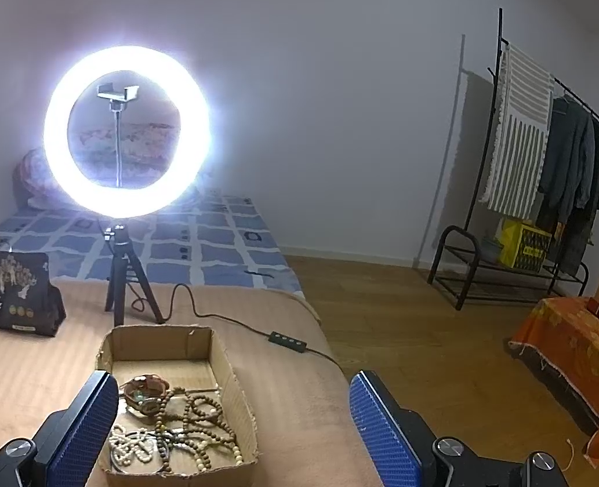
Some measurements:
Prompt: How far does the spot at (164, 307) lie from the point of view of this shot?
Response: Its depth is about 0.657m.

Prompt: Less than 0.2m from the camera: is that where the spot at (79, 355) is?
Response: no

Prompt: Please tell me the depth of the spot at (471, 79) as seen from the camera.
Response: About 1.919m.

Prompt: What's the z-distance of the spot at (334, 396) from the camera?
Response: That's 0.522m.

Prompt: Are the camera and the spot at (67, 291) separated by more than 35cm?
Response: yes

